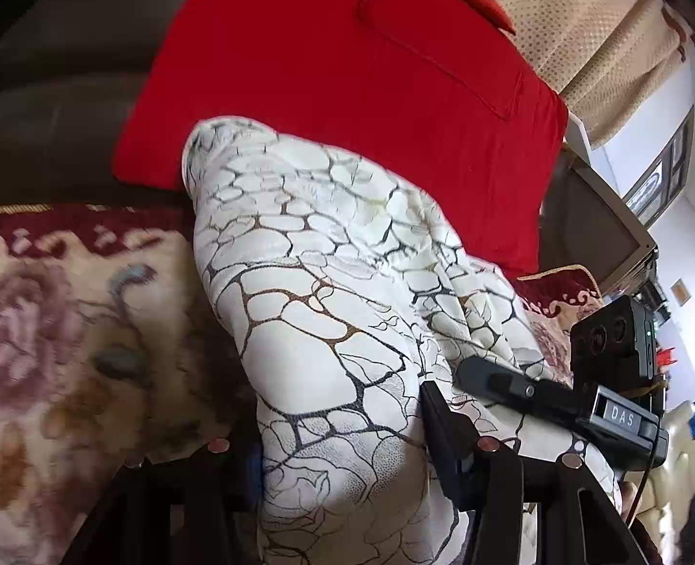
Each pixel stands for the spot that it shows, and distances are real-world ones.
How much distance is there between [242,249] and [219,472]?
0.280ft

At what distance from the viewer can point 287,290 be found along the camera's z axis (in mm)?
107

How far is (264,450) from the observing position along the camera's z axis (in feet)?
0.27

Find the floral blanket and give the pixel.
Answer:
(62, 346)

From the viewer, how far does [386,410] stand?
0.09 m

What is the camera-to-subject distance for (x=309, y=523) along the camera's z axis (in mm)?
73

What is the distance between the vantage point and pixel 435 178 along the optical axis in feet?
1.47

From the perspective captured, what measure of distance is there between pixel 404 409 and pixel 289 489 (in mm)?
48

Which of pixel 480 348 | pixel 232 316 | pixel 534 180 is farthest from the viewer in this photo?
pixel 534 180

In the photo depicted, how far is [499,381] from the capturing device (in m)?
0.13

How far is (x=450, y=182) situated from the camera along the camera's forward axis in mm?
460

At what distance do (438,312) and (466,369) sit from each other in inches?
1.40

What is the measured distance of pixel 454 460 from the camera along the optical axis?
7.0cm

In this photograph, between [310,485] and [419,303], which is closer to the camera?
[310,485]

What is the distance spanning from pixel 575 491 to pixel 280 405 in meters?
0.09

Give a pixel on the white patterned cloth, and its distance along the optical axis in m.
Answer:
(332, 327), 0.103 m

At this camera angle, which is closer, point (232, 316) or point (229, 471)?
point (229, 471)

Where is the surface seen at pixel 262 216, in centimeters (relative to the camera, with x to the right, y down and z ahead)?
(-3.9, -3.1, 13.1)

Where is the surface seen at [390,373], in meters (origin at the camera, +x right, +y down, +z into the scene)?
(0.015, 0.032, 0.100)

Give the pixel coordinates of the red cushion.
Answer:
(361, 105)
